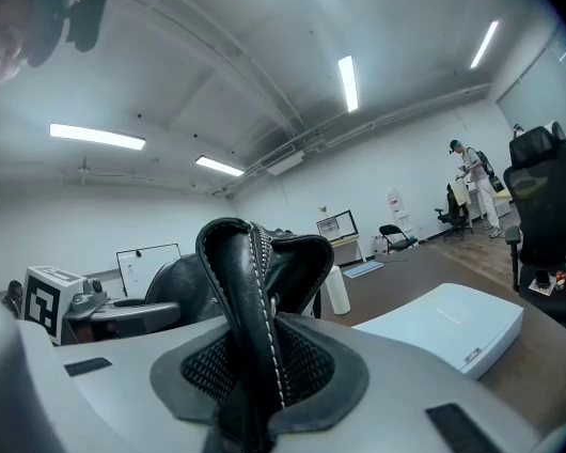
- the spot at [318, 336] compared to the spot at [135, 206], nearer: The spot at [318, 336].
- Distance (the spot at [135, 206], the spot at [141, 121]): 1.61 m.
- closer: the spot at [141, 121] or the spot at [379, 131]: The spot at [141, 121].
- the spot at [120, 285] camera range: 1.71 m.
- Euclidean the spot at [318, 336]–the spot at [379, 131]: 4.57 m.
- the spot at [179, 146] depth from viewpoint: 2.54 m.
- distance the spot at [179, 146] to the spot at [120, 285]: 2.68 m.
